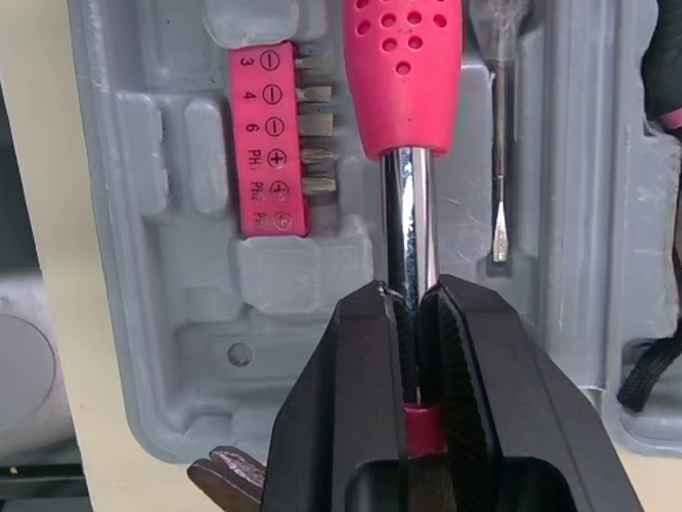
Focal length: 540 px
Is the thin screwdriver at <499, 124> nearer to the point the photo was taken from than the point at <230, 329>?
Yes
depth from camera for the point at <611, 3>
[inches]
5
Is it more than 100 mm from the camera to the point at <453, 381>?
No
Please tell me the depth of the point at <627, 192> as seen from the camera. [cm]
13
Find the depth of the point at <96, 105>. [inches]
5
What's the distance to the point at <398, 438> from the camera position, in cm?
6
